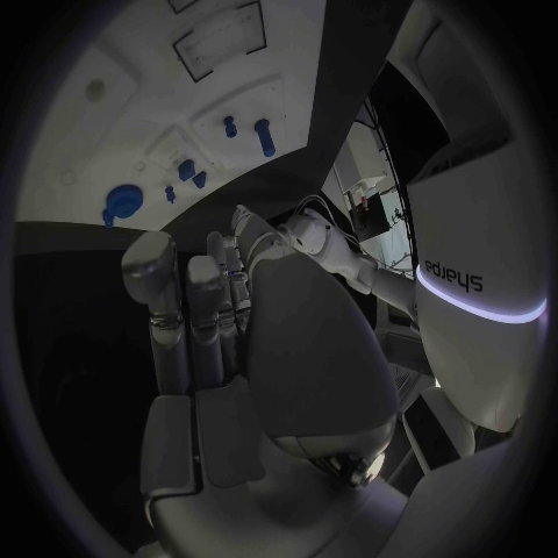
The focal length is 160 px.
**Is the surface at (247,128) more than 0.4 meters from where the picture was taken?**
Nope.

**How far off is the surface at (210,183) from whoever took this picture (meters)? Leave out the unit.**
0.265

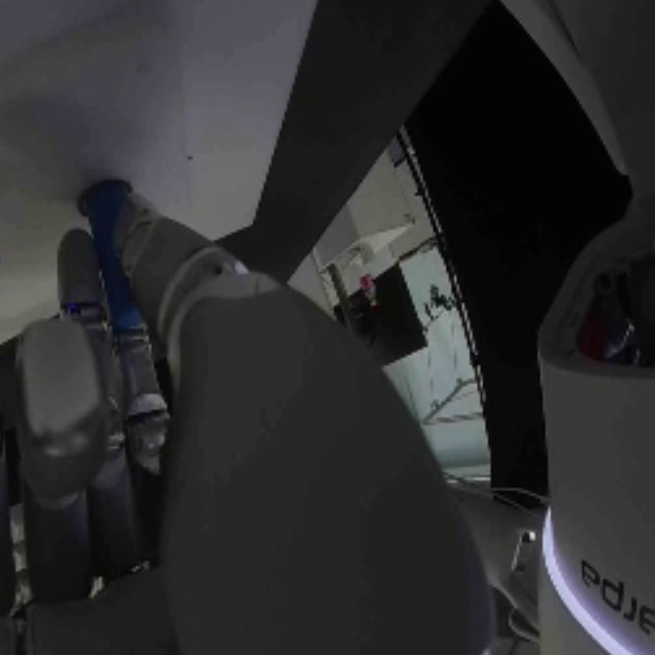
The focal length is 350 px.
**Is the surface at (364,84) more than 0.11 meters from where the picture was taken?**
Yep.

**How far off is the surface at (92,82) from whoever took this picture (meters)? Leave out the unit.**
0.069

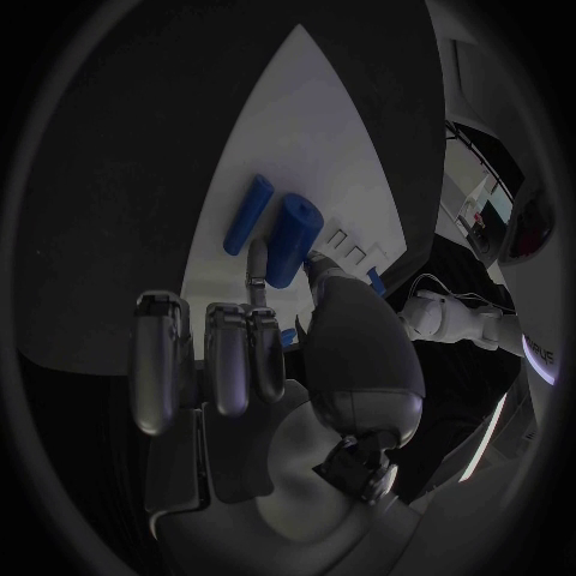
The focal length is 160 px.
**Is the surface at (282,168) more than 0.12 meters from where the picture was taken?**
Nope.

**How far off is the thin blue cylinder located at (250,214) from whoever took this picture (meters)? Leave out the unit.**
0.093

